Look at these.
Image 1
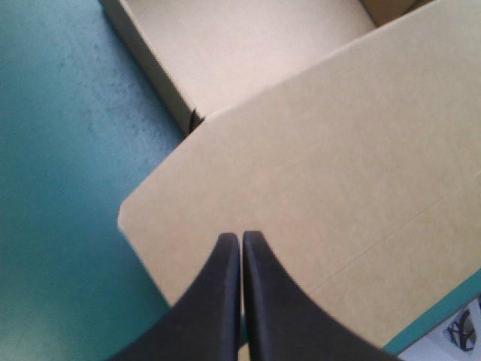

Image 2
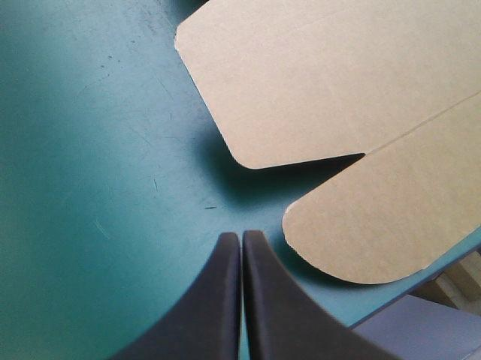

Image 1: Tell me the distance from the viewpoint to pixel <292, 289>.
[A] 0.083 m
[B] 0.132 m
A
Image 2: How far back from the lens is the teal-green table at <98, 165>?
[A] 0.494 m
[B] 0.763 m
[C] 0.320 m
C
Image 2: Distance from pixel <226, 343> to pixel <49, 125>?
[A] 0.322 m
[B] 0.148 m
A
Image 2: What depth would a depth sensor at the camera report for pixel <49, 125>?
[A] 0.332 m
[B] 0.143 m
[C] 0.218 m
A
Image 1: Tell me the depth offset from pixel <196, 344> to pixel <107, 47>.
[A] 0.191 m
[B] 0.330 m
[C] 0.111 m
B
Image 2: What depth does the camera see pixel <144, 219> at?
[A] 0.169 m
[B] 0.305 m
B
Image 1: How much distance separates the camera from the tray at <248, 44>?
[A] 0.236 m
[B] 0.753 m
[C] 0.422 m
C
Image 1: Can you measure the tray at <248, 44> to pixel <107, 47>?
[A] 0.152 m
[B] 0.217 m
A
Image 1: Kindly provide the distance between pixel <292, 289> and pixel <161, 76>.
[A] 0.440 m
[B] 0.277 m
B
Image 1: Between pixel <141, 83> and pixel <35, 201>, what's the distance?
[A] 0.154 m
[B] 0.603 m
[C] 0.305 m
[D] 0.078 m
A
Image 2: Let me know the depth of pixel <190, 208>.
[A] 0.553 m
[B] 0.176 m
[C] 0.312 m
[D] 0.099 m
C
